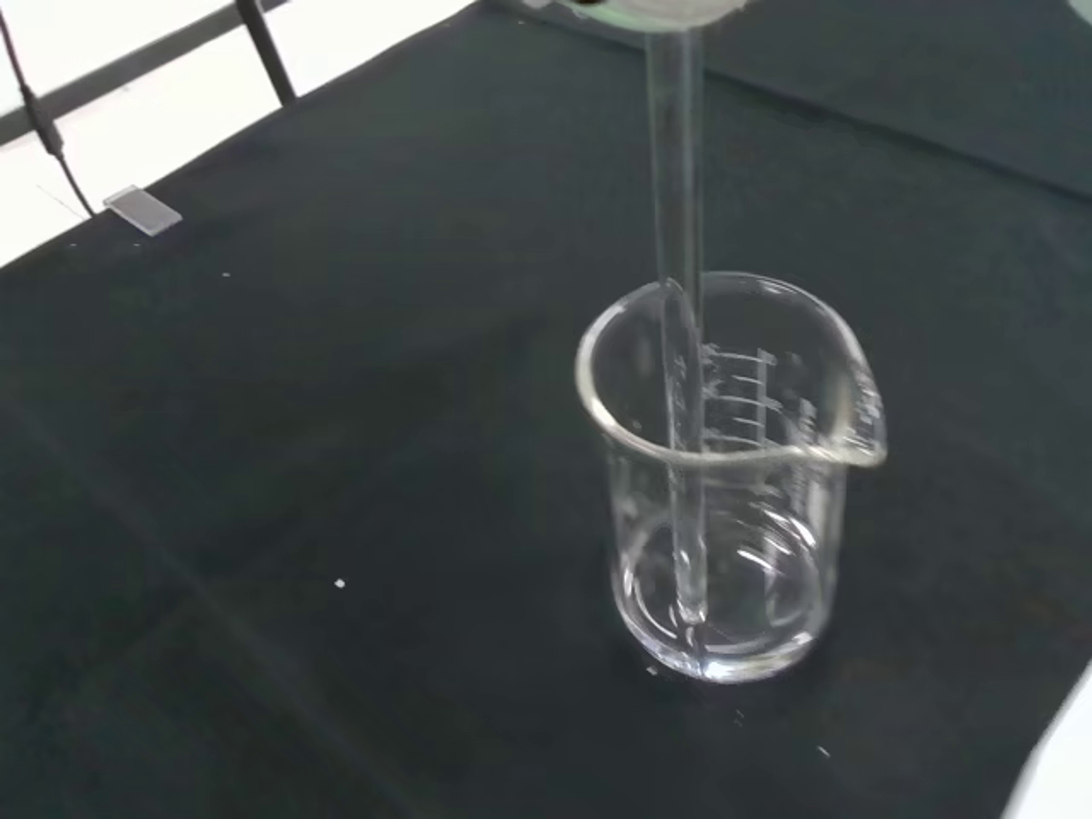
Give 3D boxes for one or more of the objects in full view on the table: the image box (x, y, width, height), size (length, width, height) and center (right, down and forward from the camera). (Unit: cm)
clear glass beaker: [577, 273, 309, 409]; [6.6, 6.4, 9.8]; [4.7, 2.3, 28.4] cm

